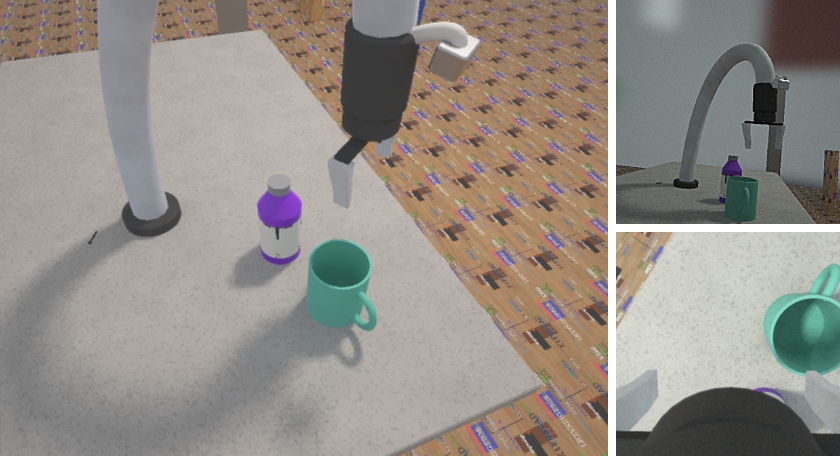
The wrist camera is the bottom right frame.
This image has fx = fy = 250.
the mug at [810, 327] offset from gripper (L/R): Right 10.1 cm.
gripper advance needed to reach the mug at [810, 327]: 15.8 cm.
